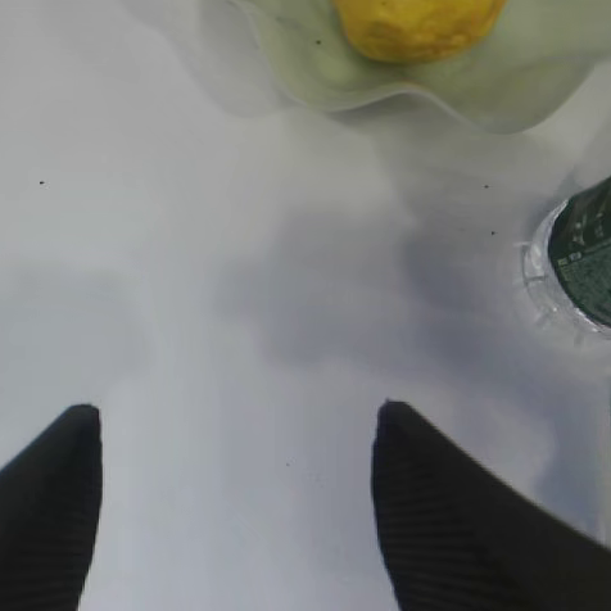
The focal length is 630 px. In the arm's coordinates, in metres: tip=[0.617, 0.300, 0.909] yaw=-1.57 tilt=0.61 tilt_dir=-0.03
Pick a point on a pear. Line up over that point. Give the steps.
Pear: at (411, 21)
Where the gripper would land: (224, 444)
Gap right in the image ≈ 0.070 m
Gap up in the image ≈ 0.162 m
Image right, in the arm's axes = (cos(yaw), sin(yaw)) = (cos(-1.57), sin(-1.57)) = (0.001, -1.000)
Image up, in the arm's axes = (-sin(yaw), cos(yaw)) = (1.000, 0.001)
Move = gap right · image right + gap up · image up = 0.070 · (0.001, -1.000) + 0.162 · (1.000, 0.001) = (0.162, -0.070) m
New position = tip + move = (0.617, 0.300) + (0.162, -0.070) = (0.779, 0.230) m
Distance to move = √(0.162² + (-0.070)²) = 0.176 m
Already lined up (within 0.02 m)? 0.176 ≥ 0.02, so no
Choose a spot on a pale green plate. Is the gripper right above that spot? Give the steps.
Pale green plate: at (532, 84)
Where the gripper would land: (224, 444)
Gap right in the image ≈ 0.118 m
Gap up in the image ≈ 0.139 m
Image right, in the arm's axes = (cos(yaw), sin(yaw)) = (cos(-1.57), sin(-1.57)) = (0.001, -1.000)
Image up, in the arm's axes = (-sin(yaw), cos(yaw)) = (1.000, 0.001)
Move = gap right · image right + gap up · image up = 0.118 · (0.001, -1.000) + 0.139 · (1.000, 0.001) = (0.139, -0.118) m
New position = tip + move = (0.617, 0.300) + (0.139, -0.118) = (0.756, 0.182) m
Distance to move = √(0.139² + (-0.118)²) = 0.182 m
Lined up (within 0.02 m)? 0.182 ≥ 0.02, so no
